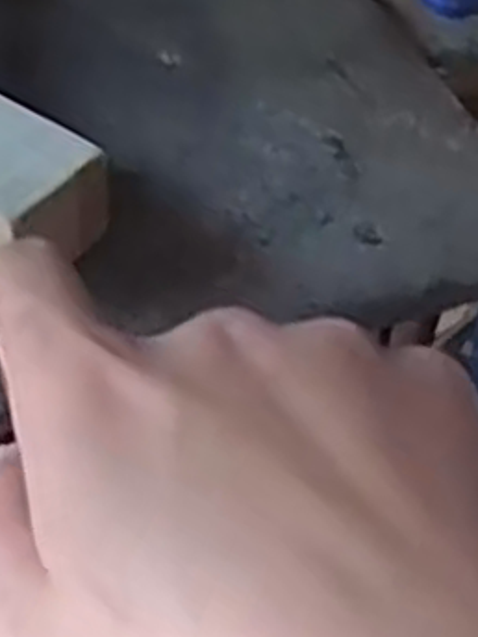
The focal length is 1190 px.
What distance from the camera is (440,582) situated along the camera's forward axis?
0.17 meters

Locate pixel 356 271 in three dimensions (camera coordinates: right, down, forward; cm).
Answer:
(3.2, -1.3, 33.2)

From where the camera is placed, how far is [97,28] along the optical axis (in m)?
0.41

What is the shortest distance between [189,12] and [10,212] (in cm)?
15.2

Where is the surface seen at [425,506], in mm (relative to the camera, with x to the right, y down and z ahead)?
(28, 28, 177)

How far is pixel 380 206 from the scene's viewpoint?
1.153 feet

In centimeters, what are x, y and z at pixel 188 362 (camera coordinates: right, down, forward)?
(-0.9, 0.7, 19.9)

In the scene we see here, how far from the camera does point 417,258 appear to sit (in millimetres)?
337

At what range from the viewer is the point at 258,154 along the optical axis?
36.2cm

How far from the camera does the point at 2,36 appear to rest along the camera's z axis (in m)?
0.40

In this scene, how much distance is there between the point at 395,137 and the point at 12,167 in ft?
0.42

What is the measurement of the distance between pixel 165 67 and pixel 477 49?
0.12m

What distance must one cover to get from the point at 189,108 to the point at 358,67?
2.44 inches

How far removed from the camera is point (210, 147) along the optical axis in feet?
1.19

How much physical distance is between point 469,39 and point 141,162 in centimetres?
14.3

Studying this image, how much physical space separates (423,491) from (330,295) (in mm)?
148

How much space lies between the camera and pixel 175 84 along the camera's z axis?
0.39 m

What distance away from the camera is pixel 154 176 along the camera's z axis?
351 millimetres
